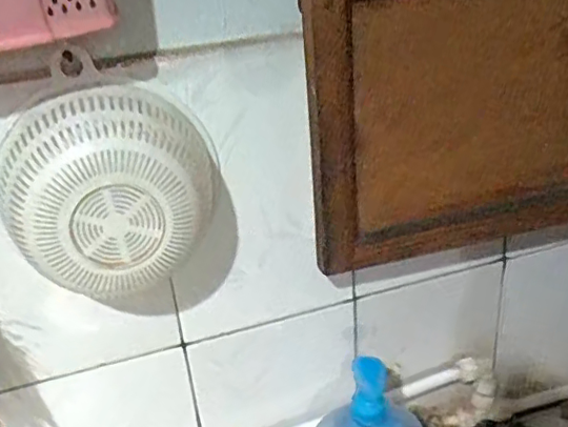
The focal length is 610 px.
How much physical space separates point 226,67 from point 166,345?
0.986 feet

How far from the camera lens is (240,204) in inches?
23.84

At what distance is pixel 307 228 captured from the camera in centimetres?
62.8

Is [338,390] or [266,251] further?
[338,390]

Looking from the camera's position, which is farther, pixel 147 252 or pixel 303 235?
pixel 303 235

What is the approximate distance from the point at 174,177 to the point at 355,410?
0.318 m

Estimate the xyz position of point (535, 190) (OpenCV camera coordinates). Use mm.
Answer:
(277, -25, 677)

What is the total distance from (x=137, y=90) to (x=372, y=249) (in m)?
0.283

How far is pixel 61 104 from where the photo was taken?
0.487 m

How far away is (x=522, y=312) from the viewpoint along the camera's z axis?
1185mm

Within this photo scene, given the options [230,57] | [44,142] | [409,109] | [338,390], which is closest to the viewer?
[44,142]

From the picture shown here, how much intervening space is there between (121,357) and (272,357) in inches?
6.74

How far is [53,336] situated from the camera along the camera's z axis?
23.77 inches

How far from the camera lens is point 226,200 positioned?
0.600m

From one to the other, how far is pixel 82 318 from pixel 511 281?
822mm

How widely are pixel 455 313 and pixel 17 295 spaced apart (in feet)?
1.737

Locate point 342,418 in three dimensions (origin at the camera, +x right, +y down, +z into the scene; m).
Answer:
(0.064, 0.223, 0.662)

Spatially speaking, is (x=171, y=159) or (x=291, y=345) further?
(x=291, y=345)

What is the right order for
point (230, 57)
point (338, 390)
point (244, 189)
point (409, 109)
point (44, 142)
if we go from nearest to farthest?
point (44, 142)
point (230, 57)
point (244, 189)
point (409, 109)
point (338, 390)

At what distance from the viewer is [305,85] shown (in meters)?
0.556

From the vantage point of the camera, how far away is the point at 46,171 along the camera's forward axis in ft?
1.526

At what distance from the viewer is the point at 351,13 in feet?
1.820

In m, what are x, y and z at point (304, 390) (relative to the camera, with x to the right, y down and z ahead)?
(0.025, 0.216, 0.738)
